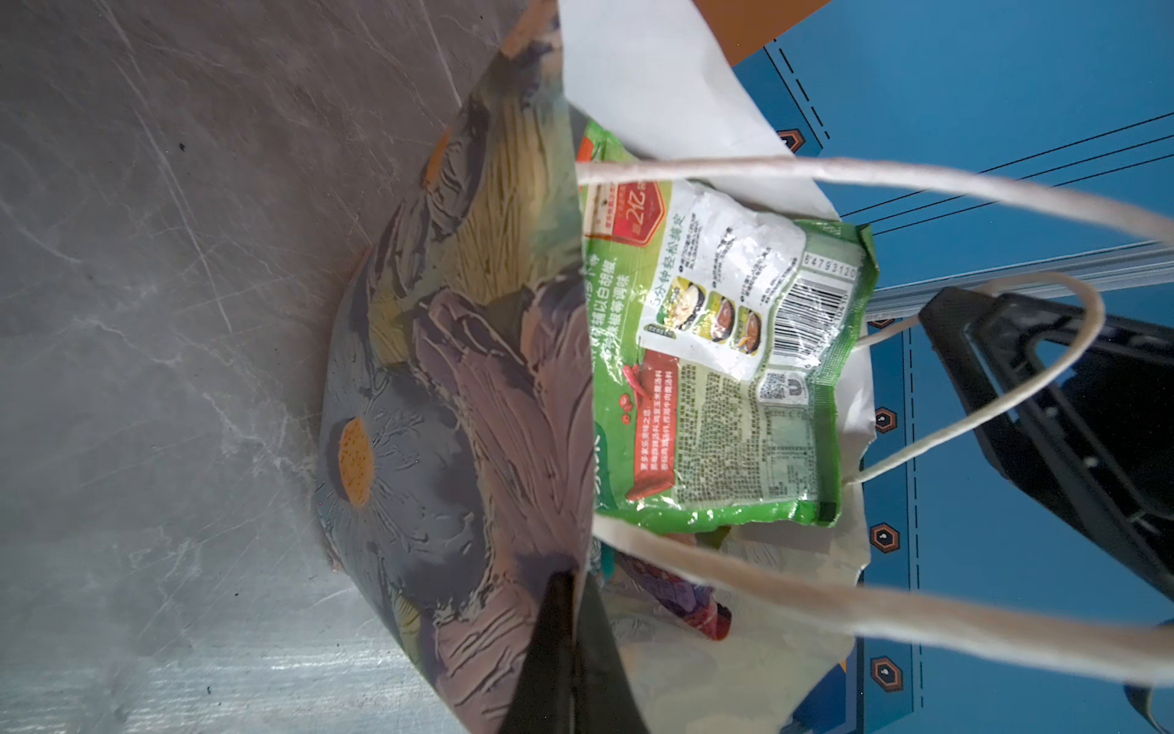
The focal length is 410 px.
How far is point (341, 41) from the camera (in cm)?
29.2
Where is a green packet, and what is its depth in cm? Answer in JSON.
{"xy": [727, 294], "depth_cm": 15.3}
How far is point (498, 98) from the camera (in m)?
0.085
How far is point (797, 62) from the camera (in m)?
0.441
